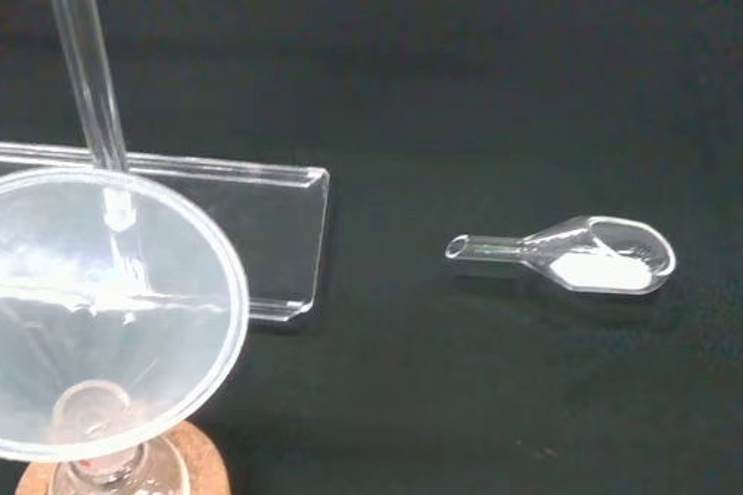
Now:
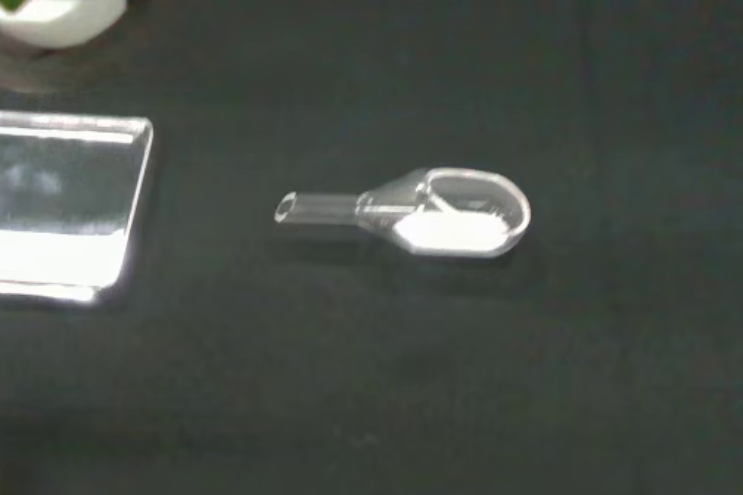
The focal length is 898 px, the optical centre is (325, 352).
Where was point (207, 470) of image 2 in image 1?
[405, 473]
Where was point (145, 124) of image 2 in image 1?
[322, 172]
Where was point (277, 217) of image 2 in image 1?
[449, 254]
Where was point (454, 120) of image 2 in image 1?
[592, 174]
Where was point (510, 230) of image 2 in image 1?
[656, 272]
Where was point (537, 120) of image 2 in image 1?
[666, 176]
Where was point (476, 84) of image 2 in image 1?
[609, 144]
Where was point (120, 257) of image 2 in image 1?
[313, 286]
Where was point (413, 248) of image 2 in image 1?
[570, 285]
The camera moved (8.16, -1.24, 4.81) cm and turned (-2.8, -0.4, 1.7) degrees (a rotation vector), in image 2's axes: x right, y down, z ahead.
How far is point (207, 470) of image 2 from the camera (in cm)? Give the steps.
Same point in image 1: (405, 473)
Lens distortion: small
With the camera's turn undone = (405, 473) rotated by (2.8, 0.4, -1.7) degrees = (414, 426)
Parallax in x = 414 − 207 = 207 px
Pixels from centre = 414 − 325 = 89 px
Depth = (focal length × move right − pixels from centre × move ahead) / parallax = (898 × 8.16 − 89 × 4.81) / 207 = (7327.68 − 428.09) / 207 = 6899.59 / 207 = 33.3 cm
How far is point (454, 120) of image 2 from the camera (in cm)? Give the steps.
Same point in image 1: (592, 174)
Lens distortion: small
With the camera's turn undone = (592, 174) rotated by (2.8, 0.4, -1.7) degrees = (596, 119)
Parallax in x = 596 − 454 = 142 px
Pixels from centre = 596 − 325 = 271 px
Depth = (focal length × move right − pixels from centre × move ahead) / parallax = (898 × 8.16 − 271 × 4.81) / 142 = (7327.68 − 1303.51) / 142 = 6024.17 / 142 = 42.4 cm
